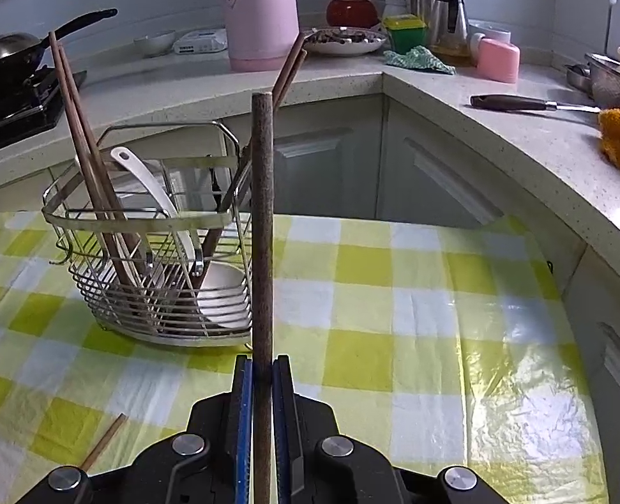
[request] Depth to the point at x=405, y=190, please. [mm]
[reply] Approximately 726 millimetres.
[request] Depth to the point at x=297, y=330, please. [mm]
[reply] Approximately 345 millimetres.
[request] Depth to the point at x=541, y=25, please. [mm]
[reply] Approximately 763 millimetres.
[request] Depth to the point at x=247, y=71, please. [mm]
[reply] Approximately 654 millimetres.
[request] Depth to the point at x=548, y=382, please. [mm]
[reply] Approximately 292 millimetres.
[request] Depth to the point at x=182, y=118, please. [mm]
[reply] Approximately 553 millimetres.
